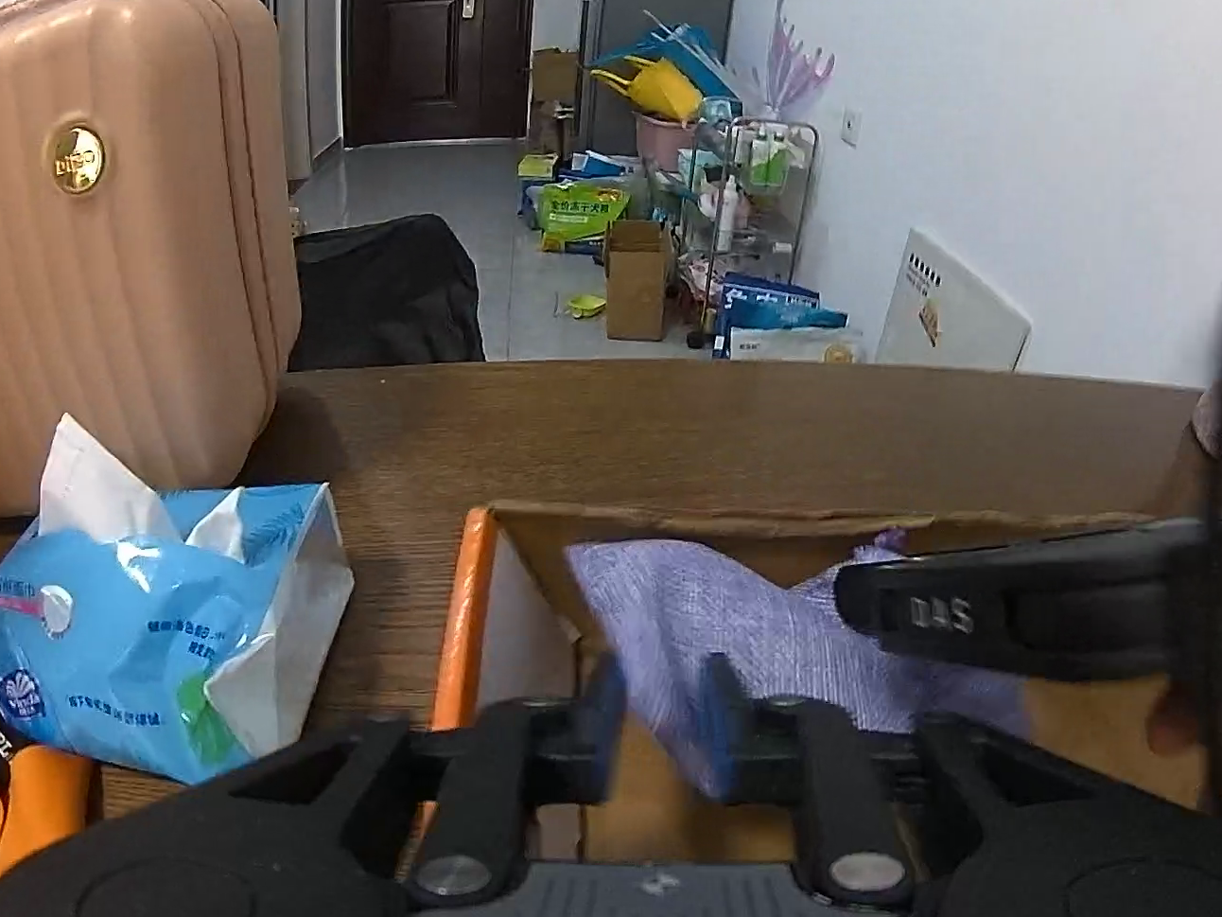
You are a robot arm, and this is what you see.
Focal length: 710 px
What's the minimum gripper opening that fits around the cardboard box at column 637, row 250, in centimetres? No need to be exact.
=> 17 cm
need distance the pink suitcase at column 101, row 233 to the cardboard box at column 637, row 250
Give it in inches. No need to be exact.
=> 72 in
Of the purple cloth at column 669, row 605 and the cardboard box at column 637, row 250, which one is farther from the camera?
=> The cardboard box
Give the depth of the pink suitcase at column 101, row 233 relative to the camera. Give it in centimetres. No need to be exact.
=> 18 cm
